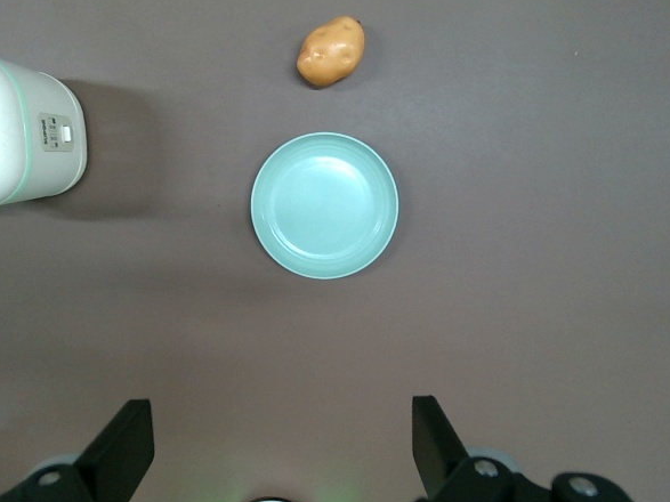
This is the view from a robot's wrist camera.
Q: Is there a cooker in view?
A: Yes.
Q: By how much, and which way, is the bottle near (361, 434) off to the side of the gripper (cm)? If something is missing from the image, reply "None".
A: None
